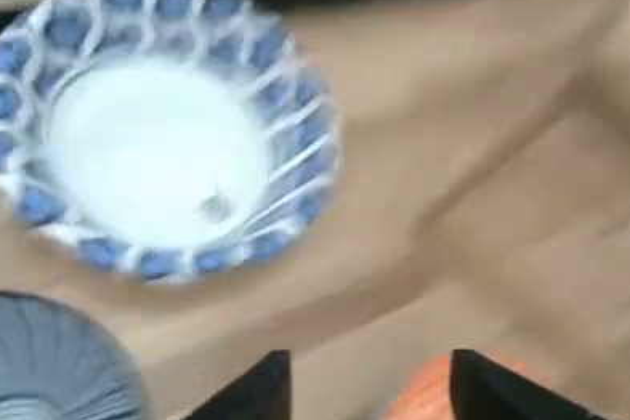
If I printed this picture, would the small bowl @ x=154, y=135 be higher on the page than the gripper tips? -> Yes
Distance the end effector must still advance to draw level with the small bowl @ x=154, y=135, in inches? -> 11 in
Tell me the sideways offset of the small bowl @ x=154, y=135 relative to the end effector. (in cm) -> Left 13 cm
